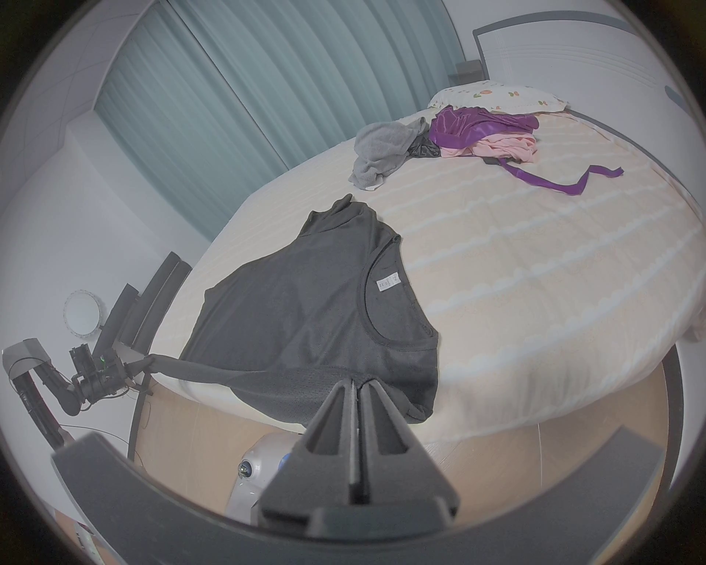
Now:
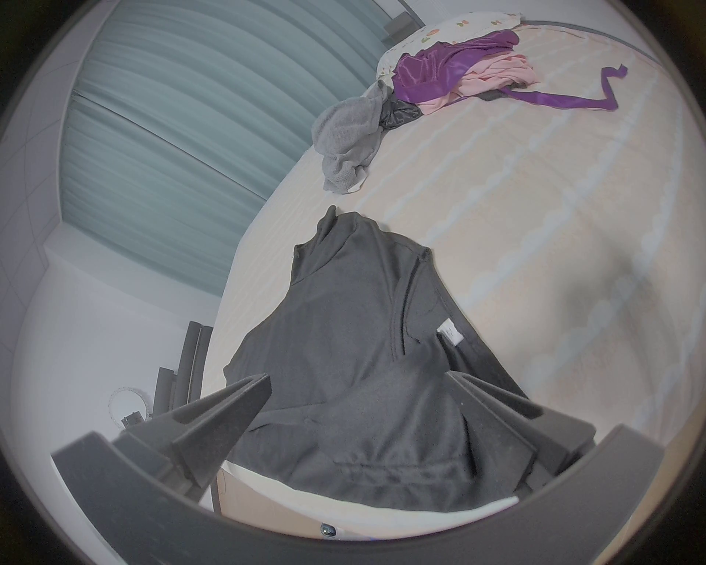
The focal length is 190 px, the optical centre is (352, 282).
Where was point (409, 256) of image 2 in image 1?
[387, 237]
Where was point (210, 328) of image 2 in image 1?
[187, 263]
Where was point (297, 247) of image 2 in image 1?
[312, 213]
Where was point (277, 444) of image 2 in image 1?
[245, 344]
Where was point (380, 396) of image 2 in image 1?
[341, 307]
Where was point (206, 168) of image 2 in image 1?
[248, 118]
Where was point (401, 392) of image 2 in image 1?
[355, 305]
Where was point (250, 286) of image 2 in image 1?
[255, 232]
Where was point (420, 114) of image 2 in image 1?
[439, 155]
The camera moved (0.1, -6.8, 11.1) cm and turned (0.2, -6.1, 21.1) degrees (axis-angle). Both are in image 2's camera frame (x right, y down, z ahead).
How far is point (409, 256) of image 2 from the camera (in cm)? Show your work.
In image 1: (387, 237)
Lens distortion: small
Corrected for the turn = (387, 237) rotated by (-0.2, 6.1, -21.1) degrees = (389, 223)
Parallax in y = 223 − 256 = -33 px
Pixels from centre = 223 − 282 = -59 px
Depth = (focal length × move down − pixels from centre × move ahead) ÷ parallax = (190 × (-6.8) − (-59) × 11.1) ÷ (-33) = (-1292 − (-654.9)) ÷ (-33) = -637.1 ÷ (-33) = 19.3 cm
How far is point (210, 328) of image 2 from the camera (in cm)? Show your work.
In image 1: (187, 263)
Lens distortion: too large to triangulate
Depth ≈ 197.8 cm
